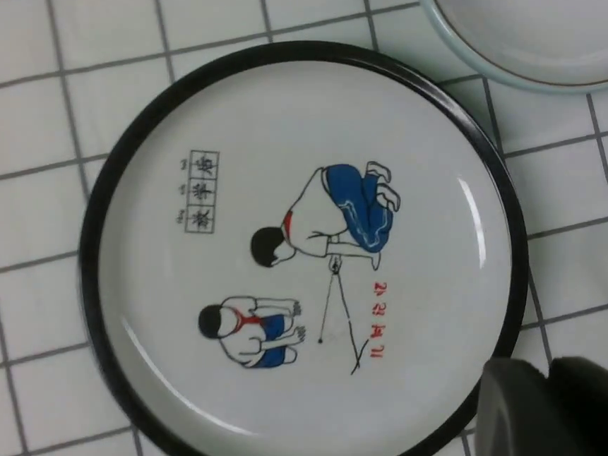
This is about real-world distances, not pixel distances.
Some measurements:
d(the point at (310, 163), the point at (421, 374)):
4 in
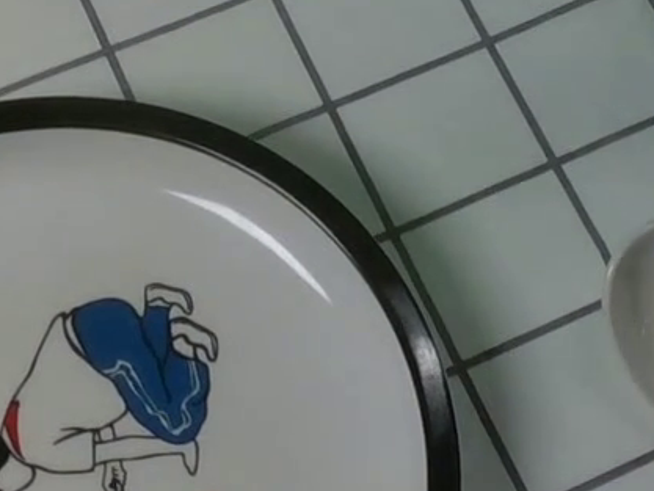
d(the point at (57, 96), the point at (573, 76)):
5 in
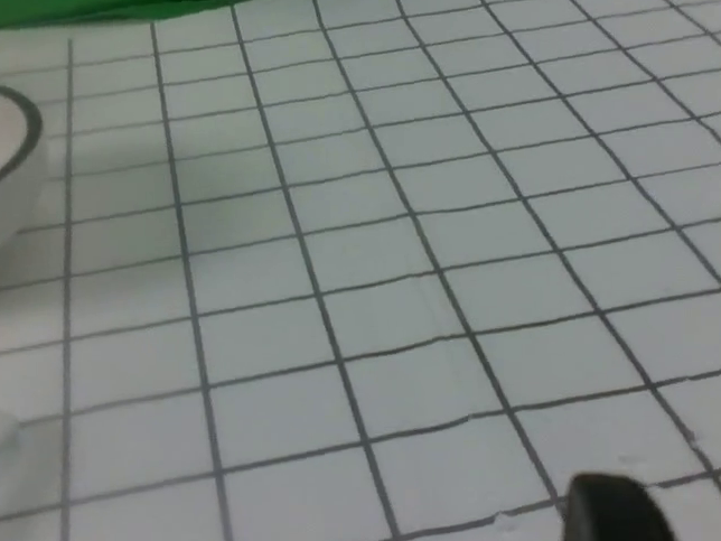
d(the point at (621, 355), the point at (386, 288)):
4 in
